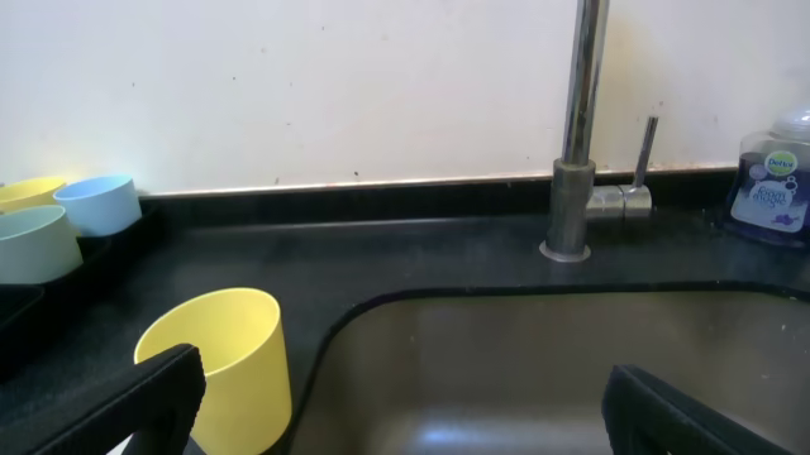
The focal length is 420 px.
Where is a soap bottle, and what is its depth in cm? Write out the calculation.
Location: (773, 177)
Edge pixels: (768, 132), (768, 242)
Size in pixels = 242 - 132 = 110 px
Real size ~ 11.1 cm
Depth = focal length * real size / size in pixels = 420 * 11.1 / 110 = 42.4 cm
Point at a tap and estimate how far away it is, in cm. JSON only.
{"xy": [576, 139], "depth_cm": 36.7}
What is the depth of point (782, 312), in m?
0.352
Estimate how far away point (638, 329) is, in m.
0.383
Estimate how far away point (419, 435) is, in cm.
39.6
